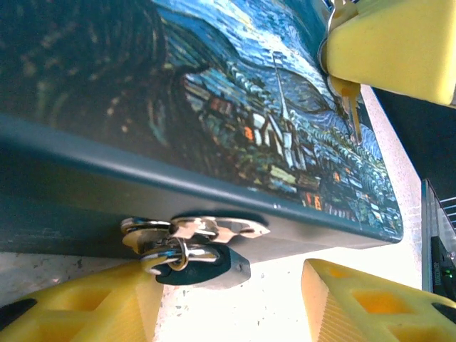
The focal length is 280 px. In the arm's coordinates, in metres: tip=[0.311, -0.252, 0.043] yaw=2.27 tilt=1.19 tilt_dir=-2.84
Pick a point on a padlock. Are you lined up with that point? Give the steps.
Padlock: at (224, 273)
Where the gripper would land if lowered vertically: (231, 272)
Offset right in the image ≈ -0.012 m
Offset up in the image ≈ -0.004 m
Image right, in the arm's axes = (cos(yaw), sin(yaw)) = (cos(2.27), sin(2.27)) = (-0.644, 0.765)
Image up, in the arm's axes = (-sin(yaw), cos(yaw)) = (-0.765, -0.644)
Move = offset right * image right + offset up * image up = -0.012 * (-0.644, 0.765) + (-0.004) * (-0.765, -0.644) = (0.011, -0.007) m
Goal = tip + move = (0.311, -0.252) + (0.011, -0.007) = (0.322, -0.259) m
Distance to move = sqrt(0.011^2 + (-0.007)^2) = 0.013 m
Lined up (within 0.02 m)? 0.013 < 0.02, so yes
